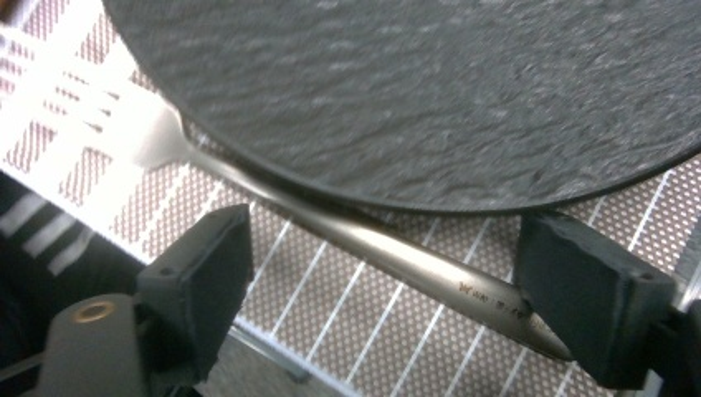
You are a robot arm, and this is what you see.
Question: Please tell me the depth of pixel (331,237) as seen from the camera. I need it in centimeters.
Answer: 10.6 centimeters.

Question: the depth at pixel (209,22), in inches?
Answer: 3.8 inches.

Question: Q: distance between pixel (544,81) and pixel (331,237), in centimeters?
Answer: 7.1 centimeters.

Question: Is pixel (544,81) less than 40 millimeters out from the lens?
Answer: Nope.

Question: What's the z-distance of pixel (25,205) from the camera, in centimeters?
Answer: 21.0 centimeters.

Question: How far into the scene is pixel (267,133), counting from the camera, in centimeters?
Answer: 9.0 centimeters.

